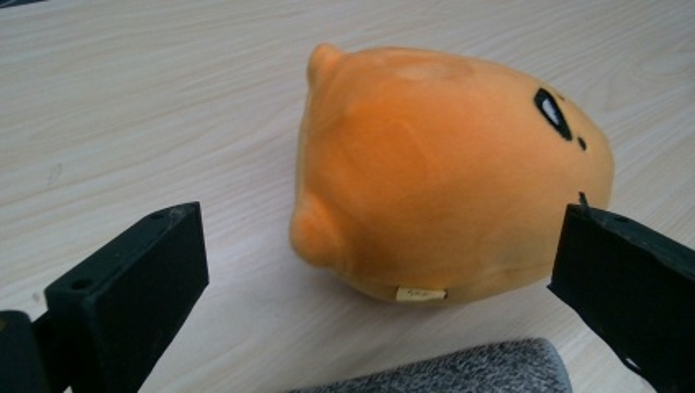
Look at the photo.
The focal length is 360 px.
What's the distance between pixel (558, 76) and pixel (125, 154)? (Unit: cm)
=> About 36.0 centimetres, straight-line.
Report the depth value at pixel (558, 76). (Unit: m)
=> That's 0.323 metres.
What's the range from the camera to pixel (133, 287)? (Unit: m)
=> Somewhere near 0.064 metres.
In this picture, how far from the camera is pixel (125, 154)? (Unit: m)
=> It's roughly 0.228 metres from the lens.
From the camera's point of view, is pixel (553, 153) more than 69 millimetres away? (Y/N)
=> Y
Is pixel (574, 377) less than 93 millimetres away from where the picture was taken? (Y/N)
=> N
